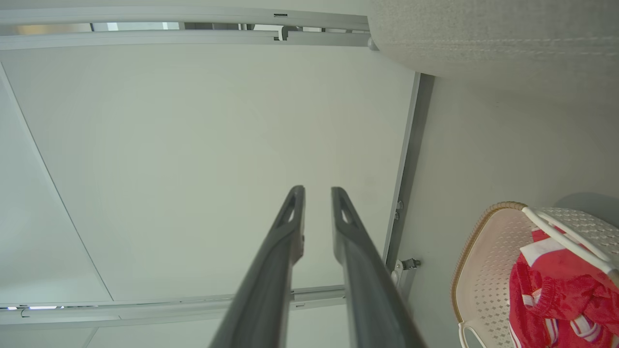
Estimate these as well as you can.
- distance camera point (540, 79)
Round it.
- 6 in.
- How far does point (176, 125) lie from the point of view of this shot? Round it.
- 28 in.
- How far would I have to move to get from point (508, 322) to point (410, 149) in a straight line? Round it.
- 22 in.
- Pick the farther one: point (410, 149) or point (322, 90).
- Point (410, 149).
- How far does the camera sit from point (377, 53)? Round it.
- 27 in.
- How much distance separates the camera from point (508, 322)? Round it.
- 18 in.
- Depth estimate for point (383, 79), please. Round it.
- 28 in.
